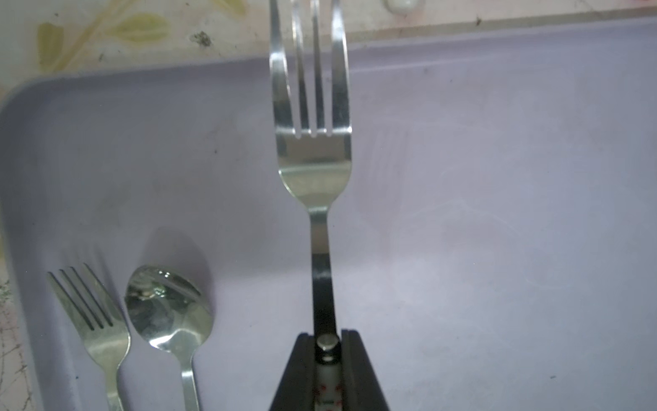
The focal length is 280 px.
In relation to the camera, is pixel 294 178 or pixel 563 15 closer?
pixel 294 178

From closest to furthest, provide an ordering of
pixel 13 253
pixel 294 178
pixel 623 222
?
pixel 294 178 → pixel 13 253 → pixel 623 222

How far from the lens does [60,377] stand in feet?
0.49

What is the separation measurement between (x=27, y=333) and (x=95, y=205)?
0.07 meters

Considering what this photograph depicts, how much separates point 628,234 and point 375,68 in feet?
0.55

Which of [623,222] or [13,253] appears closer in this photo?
[13,253]

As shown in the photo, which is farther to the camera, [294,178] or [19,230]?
[19,230]

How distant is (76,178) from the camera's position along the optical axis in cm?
14.1

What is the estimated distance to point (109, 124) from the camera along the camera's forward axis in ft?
0.45

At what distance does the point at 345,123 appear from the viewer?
90mm

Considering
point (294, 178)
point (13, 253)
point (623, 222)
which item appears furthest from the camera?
point (623, 222)

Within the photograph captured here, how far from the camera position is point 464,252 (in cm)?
15.6

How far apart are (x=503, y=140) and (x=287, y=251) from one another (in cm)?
12.8

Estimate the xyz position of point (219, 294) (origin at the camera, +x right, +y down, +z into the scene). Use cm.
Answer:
(-5.8, 4.4, 15.3)

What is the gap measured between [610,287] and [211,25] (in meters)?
0.26

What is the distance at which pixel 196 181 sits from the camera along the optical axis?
14.4cm

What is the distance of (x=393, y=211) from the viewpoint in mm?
151

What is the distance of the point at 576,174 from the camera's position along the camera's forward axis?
0.503ft

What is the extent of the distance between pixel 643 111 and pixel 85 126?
0.29 meters

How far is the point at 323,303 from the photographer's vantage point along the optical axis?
96mm

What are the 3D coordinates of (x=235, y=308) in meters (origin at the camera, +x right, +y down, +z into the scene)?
(-0.050, 0.051, 0.154)

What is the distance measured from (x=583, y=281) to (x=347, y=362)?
0.532ft

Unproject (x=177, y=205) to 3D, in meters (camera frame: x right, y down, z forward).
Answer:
(-0.078, 0.000, 0.145)
